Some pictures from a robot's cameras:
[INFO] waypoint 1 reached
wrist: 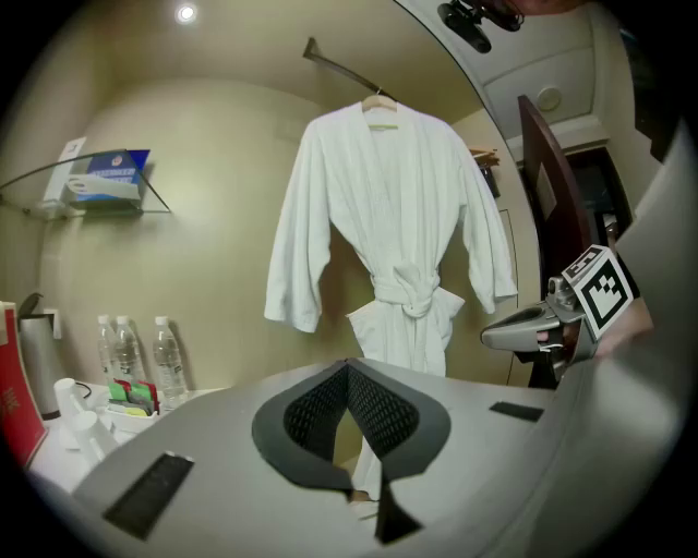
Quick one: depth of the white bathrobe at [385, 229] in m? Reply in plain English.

That's 0.35 m.

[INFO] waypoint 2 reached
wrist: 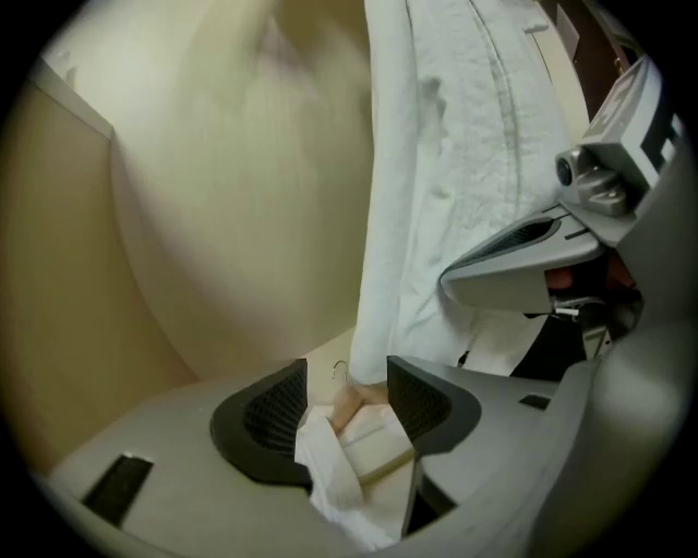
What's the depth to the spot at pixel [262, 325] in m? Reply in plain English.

Looks like 0.28 m.

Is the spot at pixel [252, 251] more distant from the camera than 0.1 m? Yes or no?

yes

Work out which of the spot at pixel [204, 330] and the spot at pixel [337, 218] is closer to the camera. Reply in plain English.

That's the spot at pixel [204, 330].

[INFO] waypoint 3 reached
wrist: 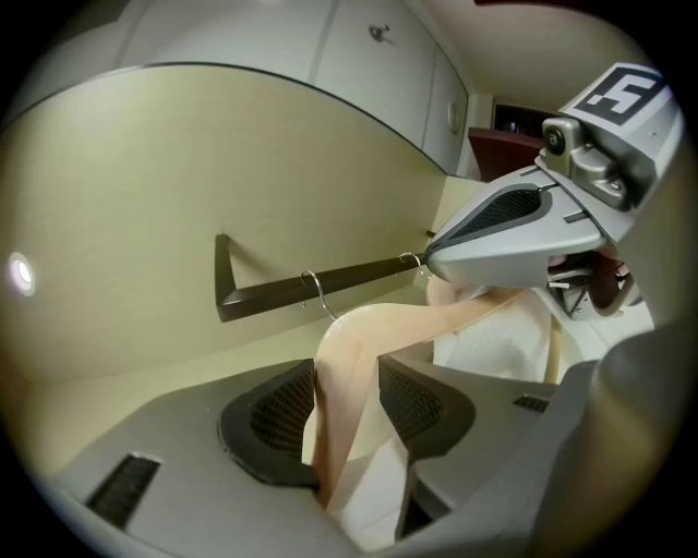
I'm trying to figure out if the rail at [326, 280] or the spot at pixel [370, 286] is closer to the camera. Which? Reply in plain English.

The nearer one is the rail at [326, 280].

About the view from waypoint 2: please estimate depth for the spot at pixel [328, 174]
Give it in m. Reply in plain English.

Around 0.28 m.

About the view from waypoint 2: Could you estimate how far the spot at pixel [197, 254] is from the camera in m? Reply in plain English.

Roughly 0.19 m from the viewpoint.

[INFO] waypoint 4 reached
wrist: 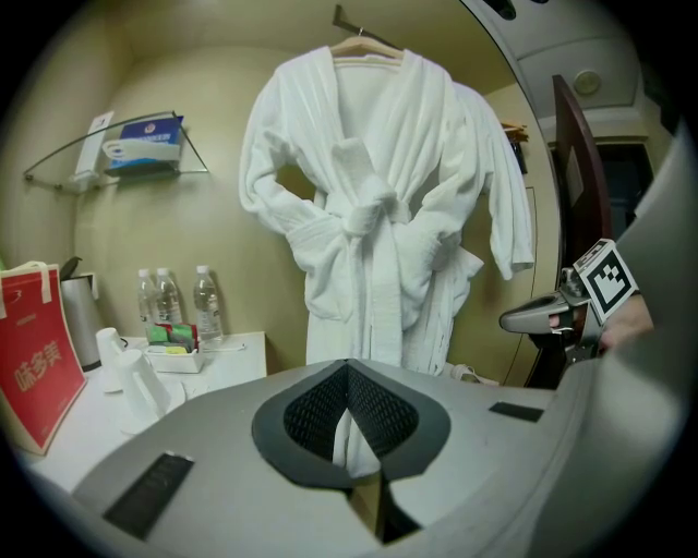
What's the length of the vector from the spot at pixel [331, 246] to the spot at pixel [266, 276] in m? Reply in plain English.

Estimated: 0.30 m.

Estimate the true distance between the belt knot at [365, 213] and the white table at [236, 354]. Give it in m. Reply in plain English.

They're about 0.41 m apart.

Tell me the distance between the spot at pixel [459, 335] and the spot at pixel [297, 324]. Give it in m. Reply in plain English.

The distance is about 0.86 m.

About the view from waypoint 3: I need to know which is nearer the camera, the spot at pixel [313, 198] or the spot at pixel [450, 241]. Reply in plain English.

That would be the spot at pixel [450, 241].

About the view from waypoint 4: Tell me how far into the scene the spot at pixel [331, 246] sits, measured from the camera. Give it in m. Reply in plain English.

Maybe 0.25 m.

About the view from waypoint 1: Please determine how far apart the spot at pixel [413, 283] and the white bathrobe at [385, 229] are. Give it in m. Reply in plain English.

I'd say 0.13 m.

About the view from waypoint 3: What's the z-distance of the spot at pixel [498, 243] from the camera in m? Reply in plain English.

Maybe 0.07 m.

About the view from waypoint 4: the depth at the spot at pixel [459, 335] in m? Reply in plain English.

That's 0.80 m.

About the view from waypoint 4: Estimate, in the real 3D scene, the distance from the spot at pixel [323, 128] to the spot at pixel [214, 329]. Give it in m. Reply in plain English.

It's about 0.54 m.

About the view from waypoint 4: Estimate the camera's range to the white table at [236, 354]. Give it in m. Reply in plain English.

Depth: 0.33 m.

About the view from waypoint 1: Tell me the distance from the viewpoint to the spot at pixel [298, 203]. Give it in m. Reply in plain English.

About 0.34 m from the camera.

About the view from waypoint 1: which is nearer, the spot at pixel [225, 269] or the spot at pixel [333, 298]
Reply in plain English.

the spot at pixel [225, 269]

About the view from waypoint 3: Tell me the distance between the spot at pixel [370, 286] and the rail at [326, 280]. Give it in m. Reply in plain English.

The distance is about 0.48 m.

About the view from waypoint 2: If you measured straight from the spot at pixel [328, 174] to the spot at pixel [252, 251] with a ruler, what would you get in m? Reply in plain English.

Around 0.20 m, point to point.

